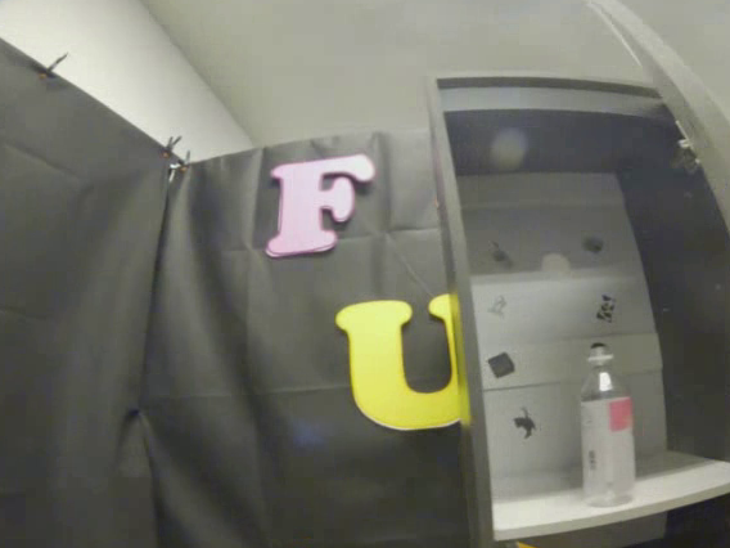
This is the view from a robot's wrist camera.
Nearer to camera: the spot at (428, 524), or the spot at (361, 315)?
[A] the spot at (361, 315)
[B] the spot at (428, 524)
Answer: B
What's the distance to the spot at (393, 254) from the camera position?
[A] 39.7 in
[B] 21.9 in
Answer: A
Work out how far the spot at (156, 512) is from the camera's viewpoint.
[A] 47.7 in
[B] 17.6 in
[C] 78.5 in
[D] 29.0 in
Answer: D
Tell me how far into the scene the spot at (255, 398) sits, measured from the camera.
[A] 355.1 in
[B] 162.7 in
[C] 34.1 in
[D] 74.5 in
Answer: C
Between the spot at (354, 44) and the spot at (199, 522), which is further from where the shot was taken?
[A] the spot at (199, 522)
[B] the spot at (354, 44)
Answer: B
